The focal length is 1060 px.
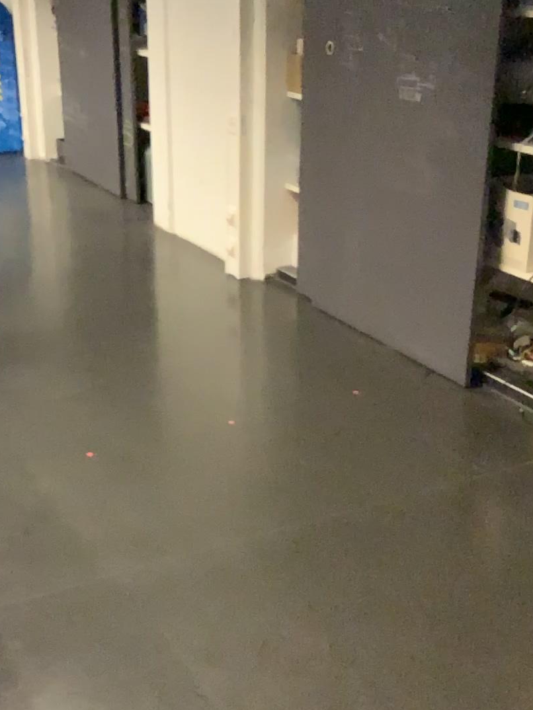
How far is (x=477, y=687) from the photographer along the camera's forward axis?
7.33ft

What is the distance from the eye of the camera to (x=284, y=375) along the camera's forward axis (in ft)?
12.6

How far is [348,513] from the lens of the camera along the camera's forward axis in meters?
2.92

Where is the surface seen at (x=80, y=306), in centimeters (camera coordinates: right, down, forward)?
(-80, -21, 453)

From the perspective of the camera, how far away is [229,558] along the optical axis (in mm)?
2702

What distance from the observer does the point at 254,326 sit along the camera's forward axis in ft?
14.2

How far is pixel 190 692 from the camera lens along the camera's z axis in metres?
2.20

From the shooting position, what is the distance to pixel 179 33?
16.4 feet

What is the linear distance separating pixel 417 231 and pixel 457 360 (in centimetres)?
48

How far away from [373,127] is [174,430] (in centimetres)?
138

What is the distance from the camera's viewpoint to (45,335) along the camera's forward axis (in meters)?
4.20

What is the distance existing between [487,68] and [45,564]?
202 cm

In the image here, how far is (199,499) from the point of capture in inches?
118

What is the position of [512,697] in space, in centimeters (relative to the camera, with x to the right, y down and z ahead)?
(51, 71, 220)

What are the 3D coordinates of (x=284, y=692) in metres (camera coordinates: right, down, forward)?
(0.04, 0.71, 2.21)
